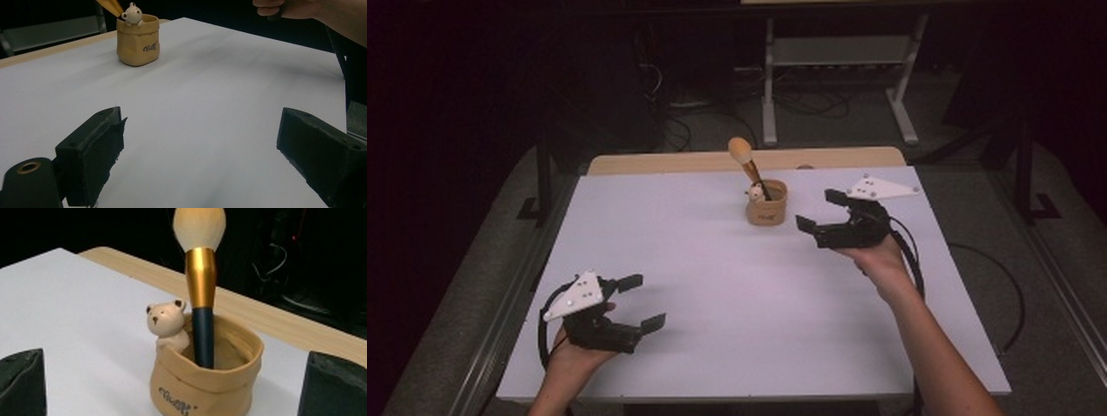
the makeup brush at column 199, row 268 ↔ the tan sack-shaped holder at column 206, row 382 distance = 0.089 metres
the makeup brush at column 199, row 268 observed depth = 0.255 metres
depth of the tan sack-shaped holder at column 206, row 382 = 0.219 metres
depth reading for pixel column 336, row 407 = 0.085 metres
pixel column 195, row 296 depth (from camera) = 0.256 metres
farther from viewpoint pixel column 57, row 244 vs pixel column 326, row 208 = pixel column 326, row 208
